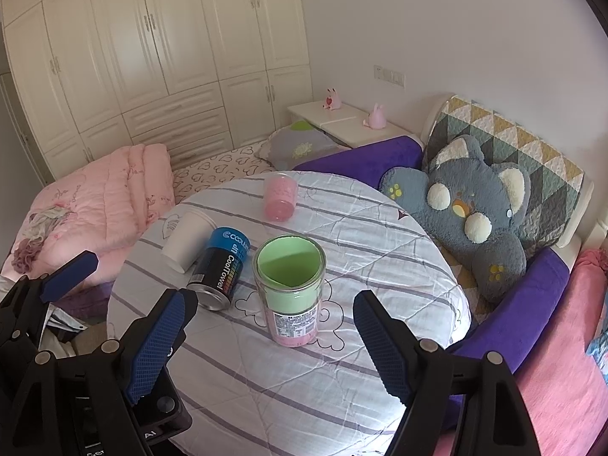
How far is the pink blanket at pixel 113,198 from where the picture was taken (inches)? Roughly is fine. Its depth is about 39 inches.
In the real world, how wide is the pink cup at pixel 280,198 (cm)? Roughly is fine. It's about 6 centimetres across.
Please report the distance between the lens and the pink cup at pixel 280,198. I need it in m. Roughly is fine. I'd say 0.44 metres.
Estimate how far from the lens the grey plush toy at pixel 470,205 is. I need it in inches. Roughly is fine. I'd say 24 inches.
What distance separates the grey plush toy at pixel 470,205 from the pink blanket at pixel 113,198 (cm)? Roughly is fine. They're about 133 centimetres apart.
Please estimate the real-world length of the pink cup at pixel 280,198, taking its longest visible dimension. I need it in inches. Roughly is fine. around 3 inches
